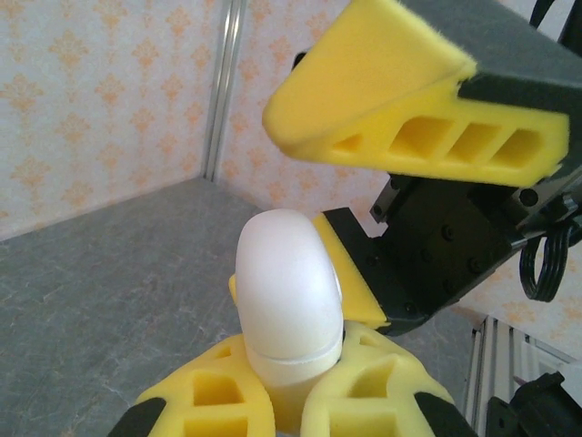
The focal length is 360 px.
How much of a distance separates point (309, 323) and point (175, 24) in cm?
76.1

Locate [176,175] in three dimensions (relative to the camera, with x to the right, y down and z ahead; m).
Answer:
(-0.267, -0.107, 0.868)

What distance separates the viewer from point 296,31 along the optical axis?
714 millimetres

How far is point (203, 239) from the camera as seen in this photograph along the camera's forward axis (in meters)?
0.69

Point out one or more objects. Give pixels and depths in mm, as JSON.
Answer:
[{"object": "white charging case", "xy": [289, 283], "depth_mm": 67}]

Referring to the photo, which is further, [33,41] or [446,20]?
[33,41]

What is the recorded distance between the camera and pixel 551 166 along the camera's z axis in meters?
0.08

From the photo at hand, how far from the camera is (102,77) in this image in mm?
603

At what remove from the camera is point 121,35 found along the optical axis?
1.969ft

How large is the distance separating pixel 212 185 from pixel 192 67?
0.896 feet

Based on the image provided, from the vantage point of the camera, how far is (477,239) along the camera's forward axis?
128mm

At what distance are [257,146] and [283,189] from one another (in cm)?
12.2

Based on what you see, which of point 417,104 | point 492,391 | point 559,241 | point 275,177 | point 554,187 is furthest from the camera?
point 275,177

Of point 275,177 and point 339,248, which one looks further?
point 275,177

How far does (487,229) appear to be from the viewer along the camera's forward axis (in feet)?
0.41

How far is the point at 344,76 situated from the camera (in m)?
0.07

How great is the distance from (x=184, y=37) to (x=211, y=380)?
0.77 metres

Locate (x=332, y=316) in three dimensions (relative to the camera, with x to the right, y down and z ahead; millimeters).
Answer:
(9, 19, 69)
